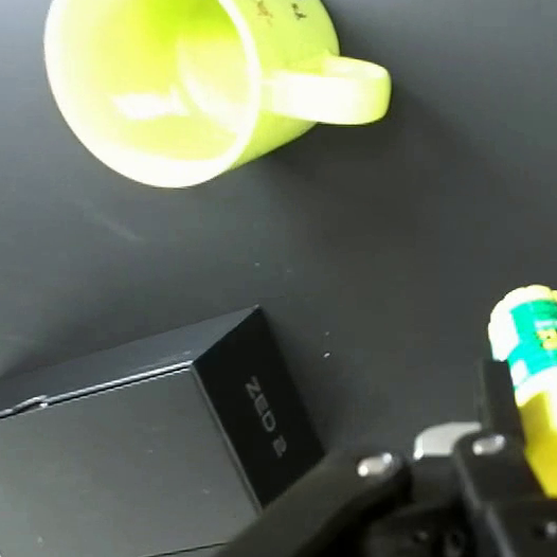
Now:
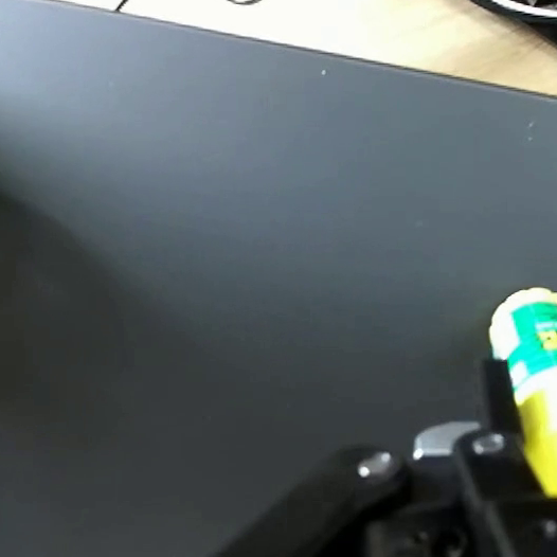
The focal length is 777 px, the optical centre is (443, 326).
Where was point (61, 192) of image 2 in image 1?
[426, 80]
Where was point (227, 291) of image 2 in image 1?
[541, 149]
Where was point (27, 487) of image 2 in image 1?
[403, 285]
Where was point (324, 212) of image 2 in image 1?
out of view
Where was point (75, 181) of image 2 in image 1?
[436, 72]
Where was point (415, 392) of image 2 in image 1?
out of view
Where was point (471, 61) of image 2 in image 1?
out of view
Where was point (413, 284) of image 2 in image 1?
out of view
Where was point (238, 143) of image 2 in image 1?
[553, 37]
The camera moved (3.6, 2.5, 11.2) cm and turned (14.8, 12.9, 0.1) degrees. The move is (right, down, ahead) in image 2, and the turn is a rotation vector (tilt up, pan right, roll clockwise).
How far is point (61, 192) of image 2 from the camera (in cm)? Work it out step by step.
Same point in image 1: (426, 80)
Lens distortion: small
Without the rotation = (426, 80) rotated by (-14.8, -12.9, -0.1) degrees = (251, 285)
Disparity in x = 251 - 61 = 190 px
Pixels from centre = 251 - 443 = -192 px
Depth = (focal length · move right - pixels from centre · move ahead) / disparity = (777 · 3.6 - (-192) · 11.2) / 190 = (2797.2 - (-2150.4)) / 190 = 4947.6 / 190 = 26.0 cm
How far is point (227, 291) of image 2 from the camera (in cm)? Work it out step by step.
Same point in image 1: (541, 149)
Lens distortion: small
Without the rotation = (541, 149) rotated by (-14.8, -12.9, -0.1) degrees = (364, 354)
Disparity in x = 364 - 227 = 137 px
Pixels from centre = 364 - 443 = -79 px
Depth = (focal length · move right - pixels from centre · move ahead) / disparity = (777 · 3.6 - (-79) · 11.2) / 137 = (2797.2 - (-884.8)) / 137 = 3682 / 137 = 26.9 cm
